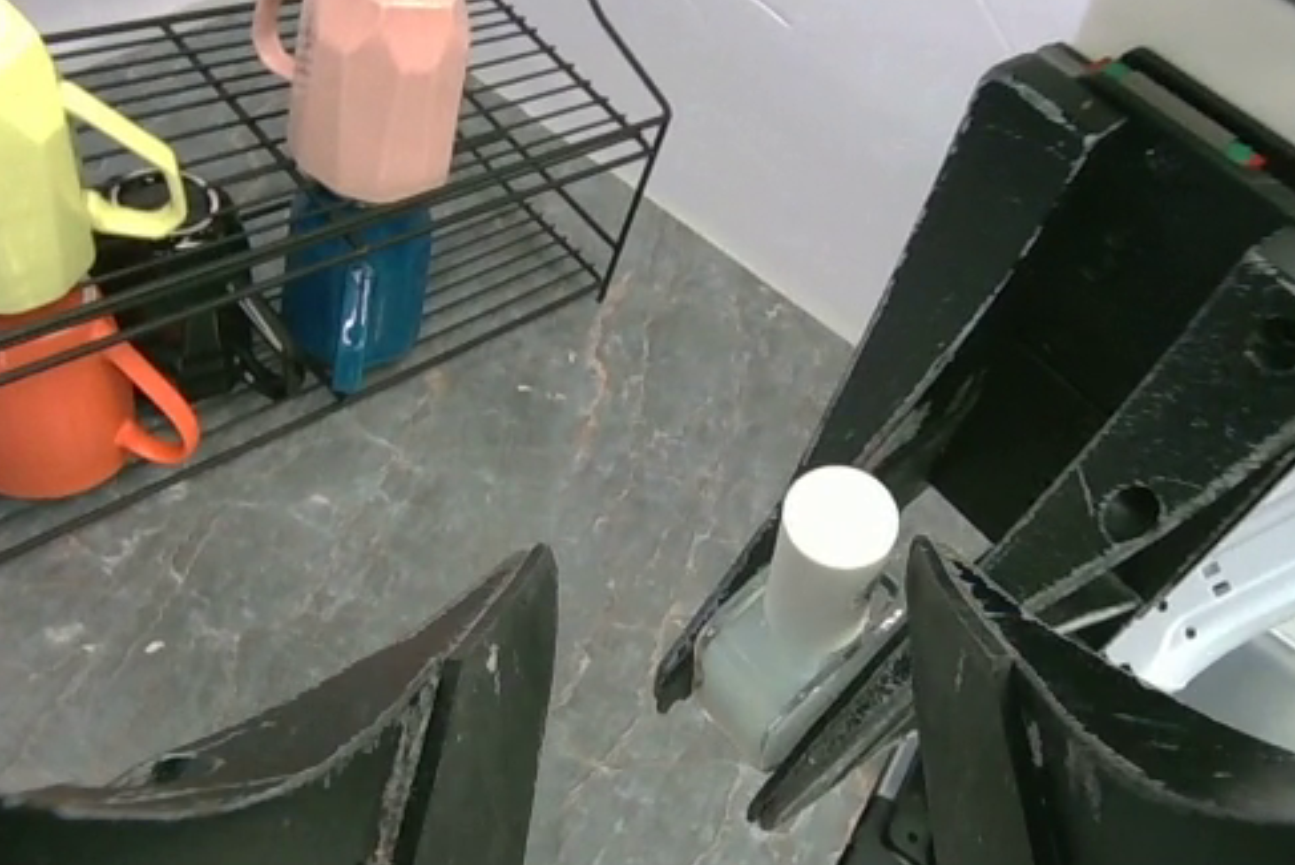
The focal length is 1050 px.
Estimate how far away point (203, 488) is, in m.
0.564
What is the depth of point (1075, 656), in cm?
10.3
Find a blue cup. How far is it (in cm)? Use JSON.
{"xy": [352, 315], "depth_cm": 57.4}
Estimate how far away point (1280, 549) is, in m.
0.499
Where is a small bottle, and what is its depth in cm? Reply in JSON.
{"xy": [785, 648], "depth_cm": 16.5}
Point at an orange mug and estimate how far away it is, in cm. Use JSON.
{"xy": [46, 435], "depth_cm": 48.4}
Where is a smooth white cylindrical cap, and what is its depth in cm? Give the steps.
Pixel: (838, 541)
Endpoints: (778, 543), (876, 576)
Span in pixels = sqrt((876 - 778)^2 + (576 - 543)^2) = 103 px
Physical span ≈ 1.4 cm
Distance from the camera = focal length * physical span / span in pixels = 1050 * 1.4 / 103 = 14.3 cm
